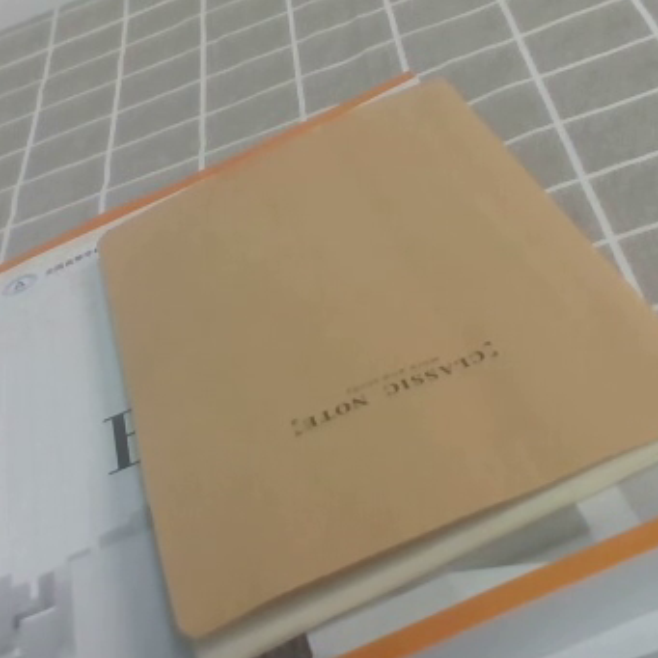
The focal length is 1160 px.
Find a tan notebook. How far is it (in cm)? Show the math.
Position in the image: (384, 357)
Edge pixels: (143, 461), (589, 243)
Size in pixels = √((589 − 143)² + (461 − 243)²) = 496 px
Real size ≈ 14.4 cm
Depth = focal length × real size / size in pixels = 1160 × 14.4 / 496 = 33.7 cm
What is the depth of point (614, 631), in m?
0.270
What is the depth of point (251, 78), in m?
0.558
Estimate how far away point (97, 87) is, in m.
0.616
